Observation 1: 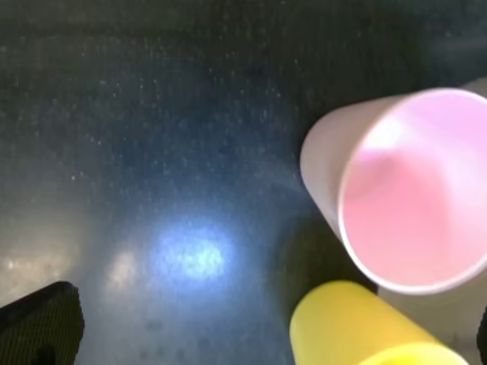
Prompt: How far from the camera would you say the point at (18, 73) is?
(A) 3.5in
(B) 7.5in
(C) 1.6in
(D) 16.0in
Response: B

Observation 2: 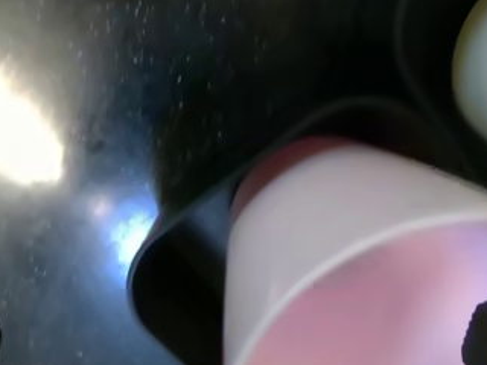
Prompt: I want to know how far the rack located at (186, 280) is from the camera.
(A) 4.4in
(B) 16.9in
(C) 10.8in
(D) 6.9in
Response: D

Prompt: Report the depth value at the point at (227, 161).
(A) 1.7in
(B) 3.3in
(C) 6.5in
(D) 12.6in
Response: C

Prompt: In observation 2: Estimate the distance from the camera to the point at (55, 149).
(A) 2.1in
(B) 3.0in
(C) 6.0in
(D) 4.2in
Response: C

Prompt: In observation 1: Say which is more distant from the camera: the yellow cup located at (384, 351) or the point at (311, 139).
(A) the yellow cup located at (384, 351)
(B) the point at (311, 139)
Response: B

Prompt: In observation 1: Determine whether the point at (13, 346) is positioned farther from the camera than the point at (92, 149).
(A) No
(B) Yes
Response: A

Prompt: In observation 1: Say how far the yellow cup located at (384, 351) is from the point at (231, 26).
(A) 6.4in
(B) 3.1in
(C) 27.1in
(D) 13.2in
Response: A

